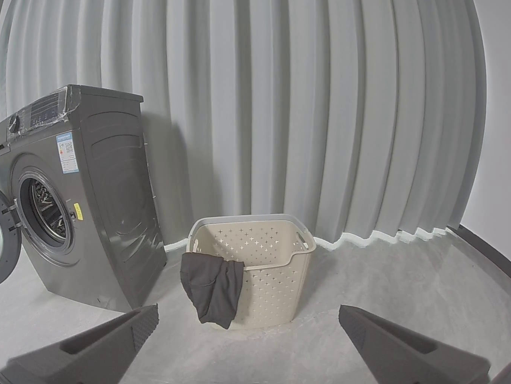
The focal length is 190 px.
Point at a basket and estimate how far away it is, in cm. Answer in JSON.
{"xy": [275, 246], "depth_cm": 78.2}
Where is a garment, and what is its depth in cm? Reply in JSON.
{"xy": [212, 282], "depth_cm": 47.9}
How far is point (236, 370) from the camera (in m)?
0.506
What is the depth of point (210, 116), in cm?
93.1
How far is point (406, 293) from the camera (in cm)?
71.0
